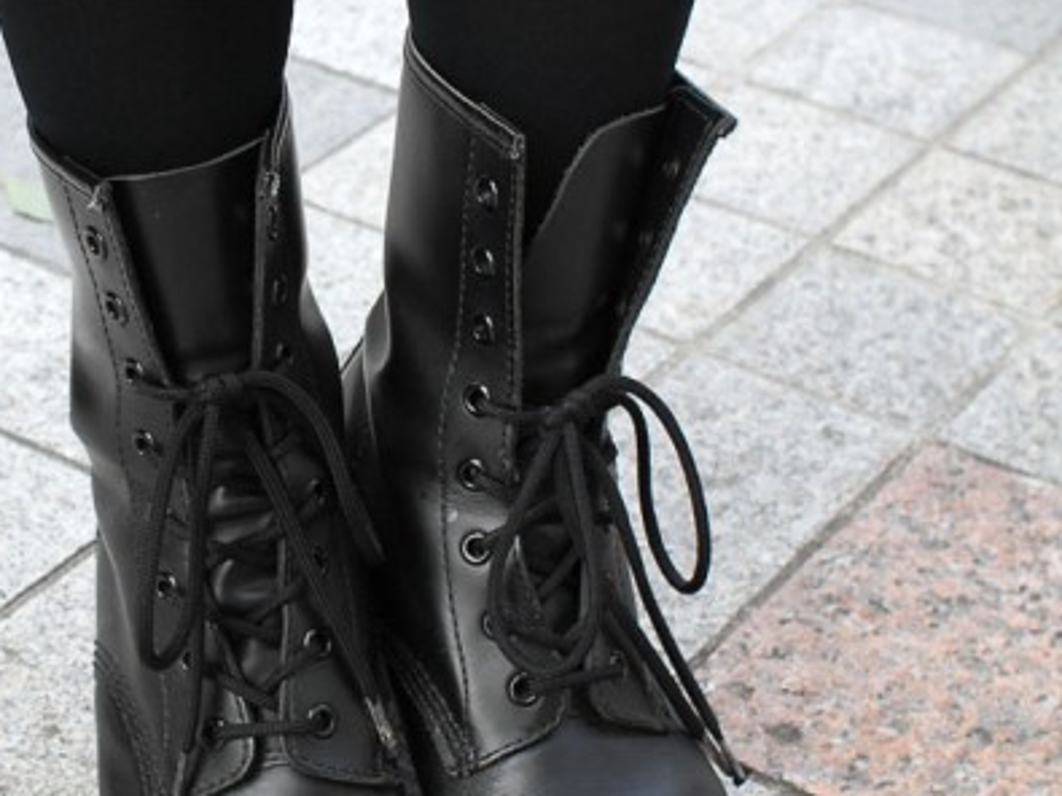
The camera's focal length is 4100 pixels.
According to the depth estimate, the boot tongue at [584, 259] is 1152 millimetres from the camera.
